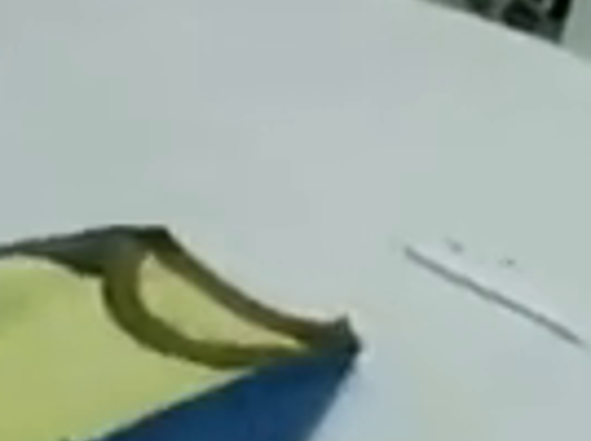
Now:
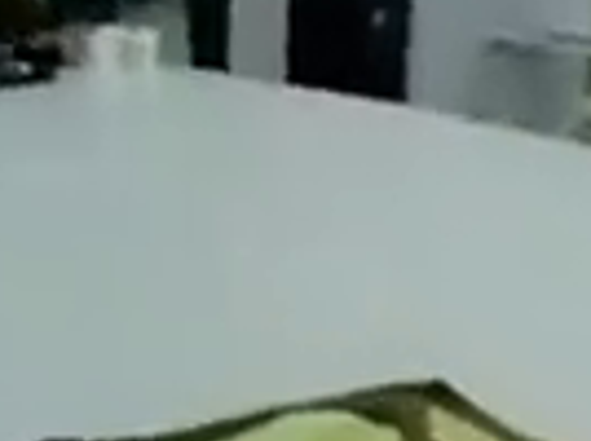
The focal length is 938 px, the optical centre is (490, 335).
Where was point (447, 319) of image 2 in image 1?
[225, 172]
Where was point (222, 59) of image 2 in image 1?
out of view
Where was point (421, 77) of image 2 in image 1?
out of view
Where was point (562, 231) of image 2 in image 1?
[368, 82]
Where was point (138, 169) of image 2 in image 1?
out of view
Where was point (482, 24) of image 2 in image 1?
out of view
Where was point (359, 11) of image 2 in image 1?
out of view
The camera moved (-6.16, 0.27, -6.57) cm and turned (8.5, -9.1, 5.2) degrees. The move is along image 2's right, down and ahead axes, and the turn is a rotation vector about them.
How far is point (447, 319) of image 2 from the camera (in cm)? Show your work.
Match in image 1: (225, 172)
Lens distortion: too large to triangulate
Depth by eye ≈ 68.7 cm
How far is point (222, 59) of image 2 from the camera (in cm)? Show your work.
Match in image 1: out of view, so can't triangulate
Depth by eye ≈ 368.4 cm
